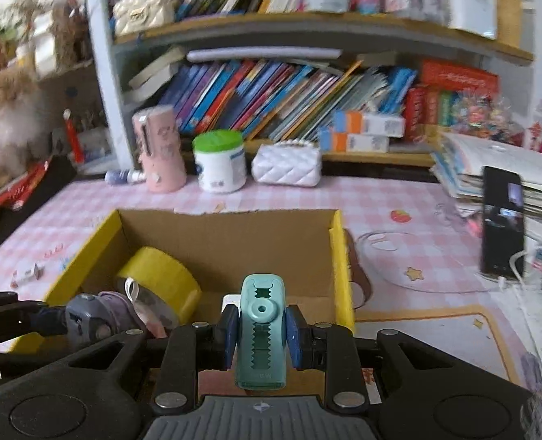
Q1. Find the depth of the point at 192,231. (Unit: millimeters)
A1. I'd say 295 mm.

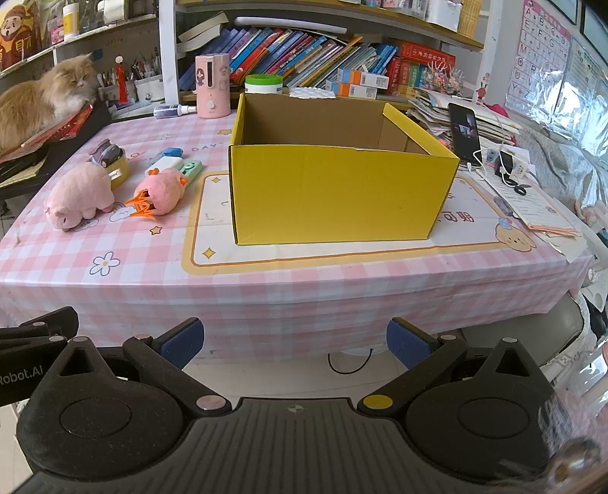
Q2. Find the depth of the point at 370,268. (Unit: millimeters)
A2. I'd say 292 mm.

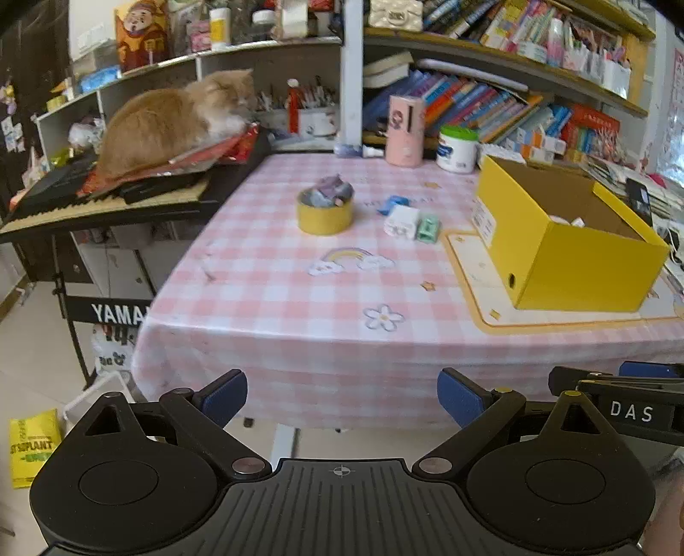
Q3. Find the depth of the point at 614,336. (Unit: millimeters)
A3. I'd say 291 mm.

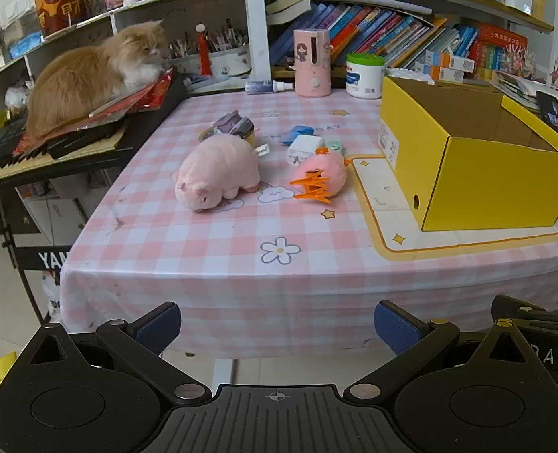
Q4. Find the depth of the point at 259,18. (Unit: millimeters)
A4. I'd say 573 mm.

